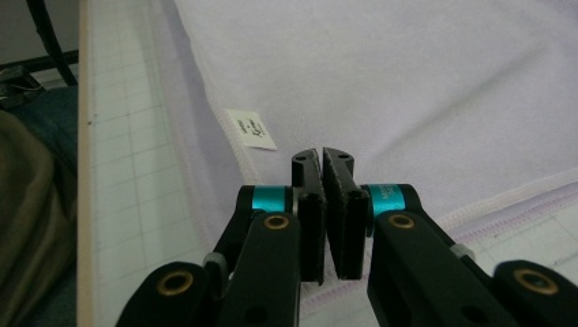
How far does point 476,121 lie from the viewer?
0.20 meters

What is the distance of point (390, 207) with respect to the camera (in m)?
0.08

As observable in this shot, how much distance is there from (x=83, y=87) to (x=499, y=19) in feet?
1.21

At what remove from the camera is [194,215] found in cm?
16.6

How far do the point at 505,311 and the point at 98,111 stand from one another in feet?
0.82

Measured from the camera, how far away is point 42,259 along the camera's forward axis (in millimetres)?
233

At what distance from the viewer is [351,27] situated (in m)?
0.27

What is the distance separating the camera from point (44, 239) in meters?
0.24

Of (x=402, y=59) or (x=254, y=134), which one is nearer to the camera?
(x=254, y=134)

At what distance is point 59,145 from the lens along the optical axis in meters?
0.31

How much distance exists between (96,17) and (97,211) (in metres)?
0.23

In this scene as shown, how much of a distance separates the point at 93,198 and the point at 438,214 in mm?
199

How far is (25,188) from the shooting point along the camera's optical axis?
0.25 m

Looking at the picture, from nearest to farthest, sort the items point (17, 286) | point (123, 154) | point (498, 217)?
point (498, 217), point (123, 154), point (17, 286)

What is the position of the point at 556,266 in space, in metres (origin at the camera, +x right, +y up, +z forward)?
(0.135, -0.052, 0.149)

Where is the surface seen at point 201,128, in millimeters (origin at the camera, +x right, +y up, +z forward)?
(-60, 24, 203)

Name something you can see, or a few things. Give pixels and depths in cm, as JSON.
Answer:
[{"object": "small white label", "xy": [251, 127], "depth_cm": 19.5}]

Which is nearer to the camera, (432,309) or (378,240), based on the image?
(432,309)
